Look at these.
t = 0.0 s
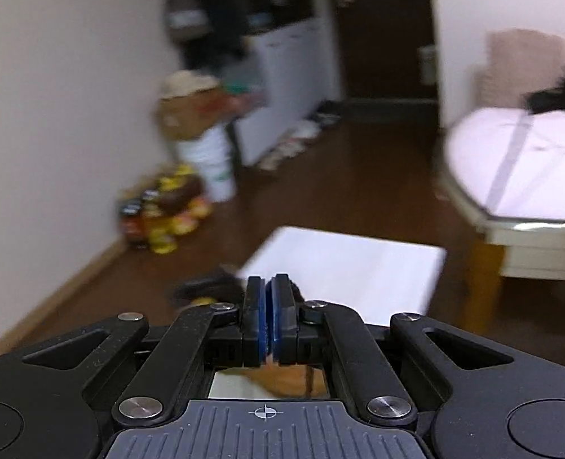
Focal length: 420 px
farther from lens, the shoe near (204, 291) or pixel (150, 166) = Pixel (150, 166)
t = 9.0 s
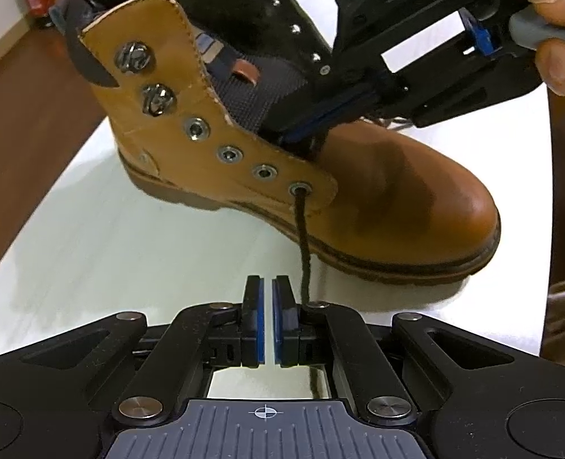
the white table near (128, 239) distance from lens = 0.31 m
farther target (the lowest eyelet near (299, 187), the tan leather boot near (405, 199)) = The tan leather boot
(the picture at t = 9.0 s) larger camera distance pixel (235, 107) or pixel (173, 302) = Pixel (173, 302)
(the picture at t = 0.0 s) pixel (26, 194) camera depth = 1.72 m
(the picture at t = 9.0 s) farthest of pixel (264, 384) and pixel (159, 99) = Pixel (264, 384)
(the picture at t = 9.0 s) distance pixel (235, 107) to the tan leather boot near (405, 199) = 0.11 m
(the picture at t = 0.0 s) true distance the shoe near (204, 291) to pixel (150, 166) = 1.94 m
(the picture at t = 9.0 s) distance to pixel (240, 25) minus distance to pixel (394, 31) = 0.06 m
